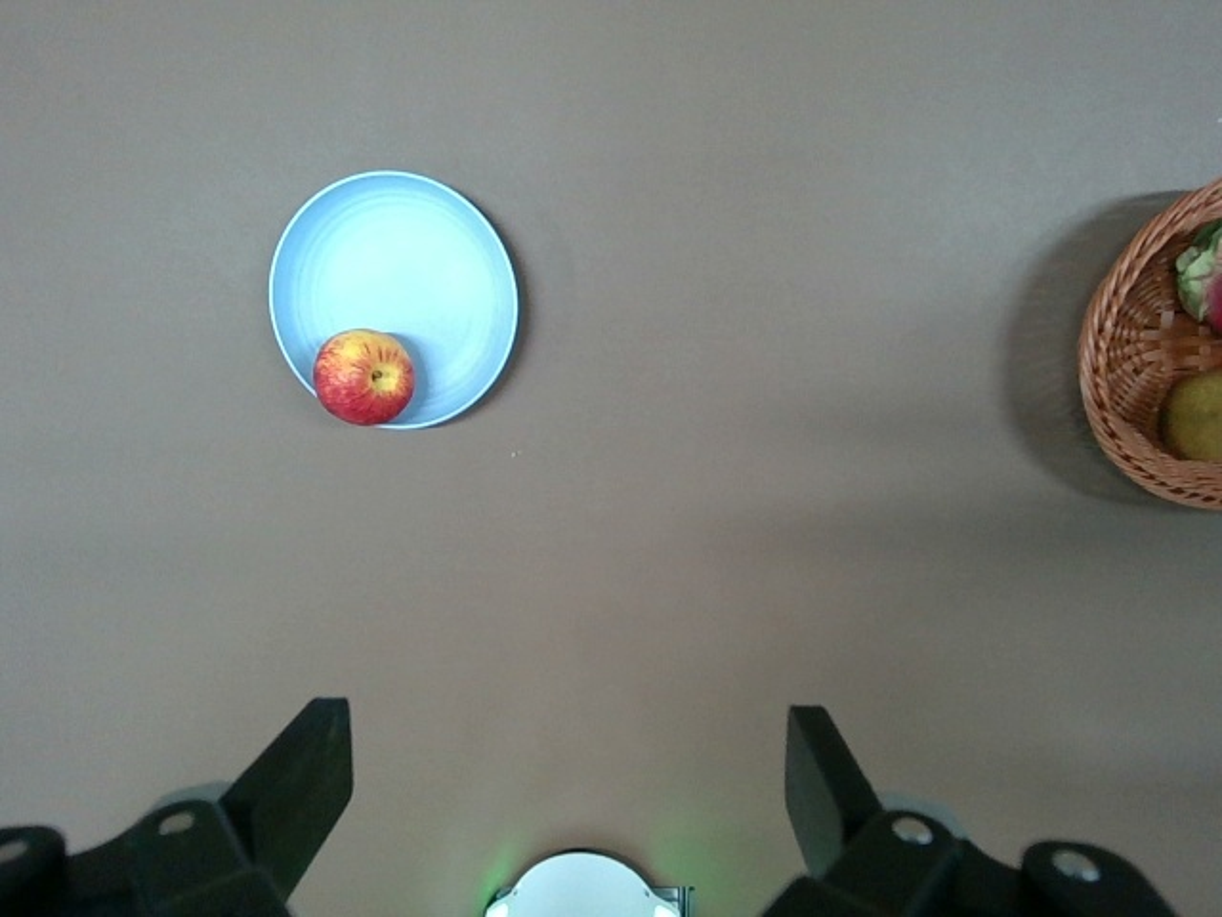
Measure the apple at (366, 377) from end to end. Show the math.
True size ≈ 7.3 cm
Opposite edges: (314, 377), (413, 377)
Size in the image = 413 − 314 = 99 px
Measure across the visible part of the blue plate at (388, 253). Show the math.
True size ≈ 20.0 cm
Opposite edges: (278, 243), (511, 350)
Size in the image = √((511 − 278)² + (350 − 243)²) = 256 px
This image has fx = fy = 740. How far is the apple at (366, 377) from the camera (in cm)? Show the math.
Depth = focal length × true size ÷ size in the image = 740 × 7.3 ÷ 99 = 54.6 cm
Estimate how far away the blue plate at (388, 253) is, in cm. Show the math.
Depth = focal length × true size ÷ size in the image = 740 × 20.0 ÷ 256 = 57.8 cm
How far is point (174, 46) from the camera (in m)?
0.571
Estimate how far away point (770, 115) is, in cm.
56.7
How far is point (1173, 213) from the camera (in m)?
0.511
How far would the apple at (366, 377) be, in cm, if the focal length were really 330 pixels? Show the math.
Depth = focal length × true size ÷ size in the image = 330 × 7.3 ÷ 99 = 24.3 cm
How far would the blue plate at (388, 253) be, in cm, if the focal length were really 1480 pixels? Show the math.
Depth = focal length × true size ÷ size in the image = 1480 × 20.0 ÷ 256 = 115.6 cm
